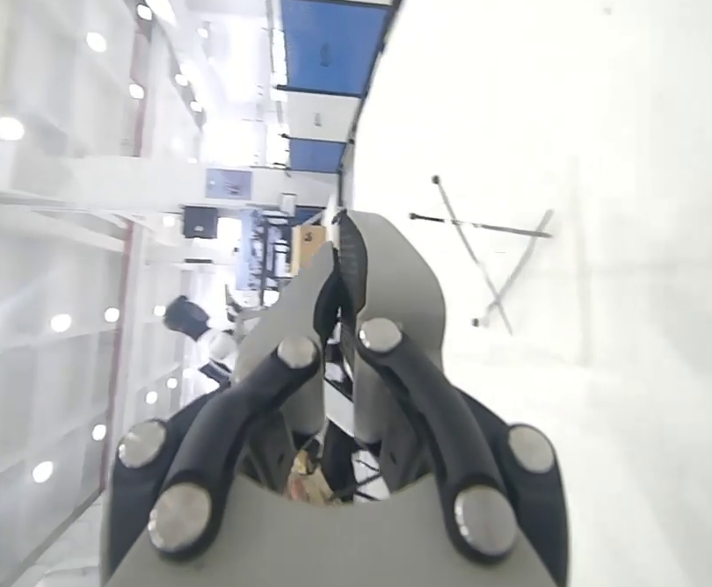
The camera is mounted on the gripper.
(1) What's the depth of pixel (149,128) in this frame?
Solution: 5.56 meters
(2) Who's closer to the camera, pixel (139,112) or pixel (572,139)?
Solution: pixel (572,139)
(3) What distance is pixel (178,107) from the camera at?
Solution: 5.79 meters
